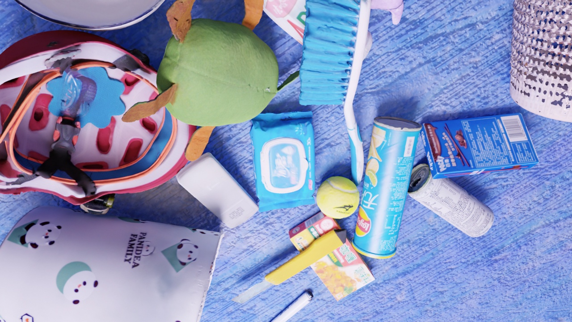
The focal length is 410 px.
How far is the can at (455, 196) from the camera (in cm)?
65.7
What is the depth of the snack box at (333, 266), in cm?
68.8
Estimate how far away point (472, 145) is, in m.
0.607
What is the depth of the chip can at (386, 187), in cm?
63.0
